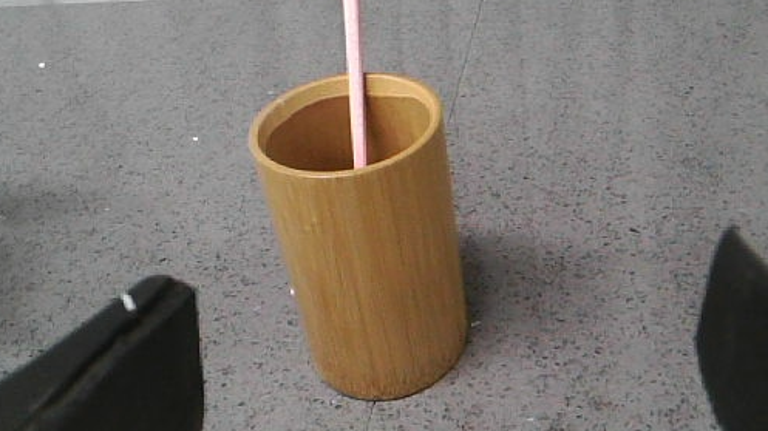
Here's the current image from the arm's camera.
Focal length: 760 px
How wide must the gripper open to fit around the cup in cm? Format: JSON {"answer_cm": 7.5}
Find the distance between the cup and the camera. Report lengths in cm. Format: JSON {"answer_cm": 30.2}
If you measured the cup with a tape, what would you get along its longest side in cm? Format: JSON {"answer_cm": 15.0}
